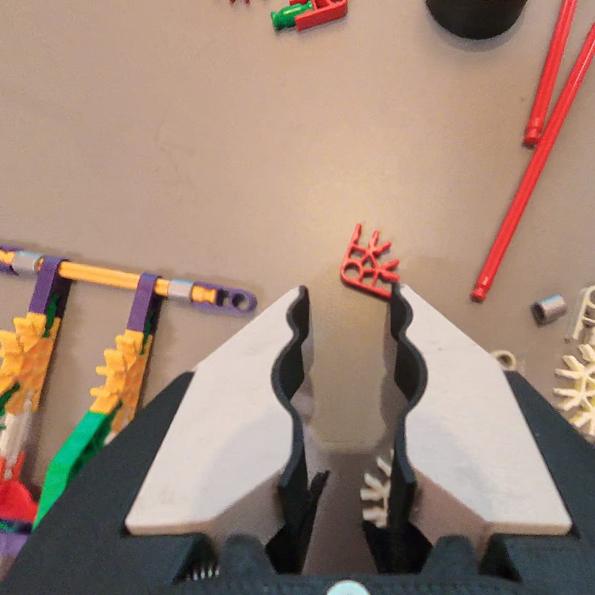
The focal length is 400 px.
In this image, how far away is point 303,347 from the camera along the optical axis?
162 millimetres

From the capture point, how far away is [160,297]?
17.2 centimetres

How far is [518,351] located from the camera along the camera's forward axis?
0.493ft

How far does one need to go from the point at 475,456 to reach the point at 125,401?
13.0 cm

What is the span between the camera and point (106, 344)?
0.172 metres

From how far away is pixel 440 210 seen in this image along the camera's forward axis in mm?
163

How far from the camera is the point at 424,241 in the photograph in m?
0.162

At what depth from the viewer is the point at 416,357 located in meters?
0.093

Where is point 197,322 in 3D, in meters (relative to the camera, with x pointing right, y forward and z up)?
(-0.038, 0.169, -0.012)

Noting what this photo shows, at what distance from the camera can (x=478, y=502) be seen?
0.192 feet

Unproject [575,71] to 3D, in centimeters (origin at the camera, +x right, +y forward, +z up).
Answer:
(11.5, 15.8, 9.1)

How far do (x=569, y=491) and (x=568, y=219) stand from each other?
13.4cm

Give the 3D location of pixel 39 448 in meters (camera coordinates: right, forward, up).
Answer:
(-0.099, 0.169, -0.061)

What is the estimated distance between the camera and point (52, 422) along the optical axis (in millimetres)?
170

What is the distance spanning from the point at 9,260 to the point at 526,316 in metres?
0.204
